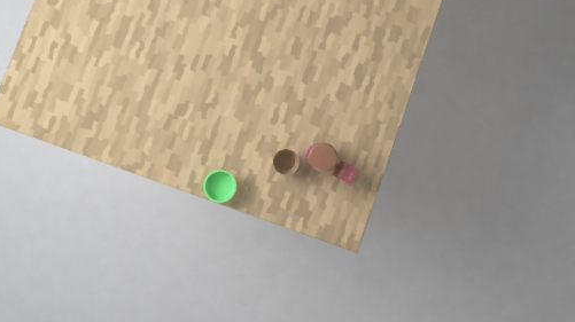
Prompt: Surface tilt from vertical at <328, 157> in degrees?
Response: 89°

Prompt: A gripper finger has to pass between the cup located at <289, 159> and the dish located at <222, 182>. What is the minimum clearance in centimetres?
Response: 10 cm

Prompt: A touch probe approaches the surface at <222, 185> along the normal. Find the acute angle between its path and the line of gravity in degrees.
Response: 0°

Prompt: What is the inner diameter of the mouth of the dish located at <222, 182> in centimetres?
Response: 7 cm

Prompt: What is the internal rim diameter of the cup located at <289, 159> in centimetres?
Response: 6 cm

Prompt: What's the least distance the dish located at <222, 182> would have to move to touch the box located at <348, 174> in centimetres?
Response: 24 cm

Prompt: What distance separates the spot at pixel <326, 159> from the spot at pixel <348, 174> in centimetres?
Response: 7 cm

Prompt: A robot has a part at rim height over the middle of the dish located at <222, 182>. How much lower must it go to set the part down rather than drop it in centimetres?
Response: 3 cm

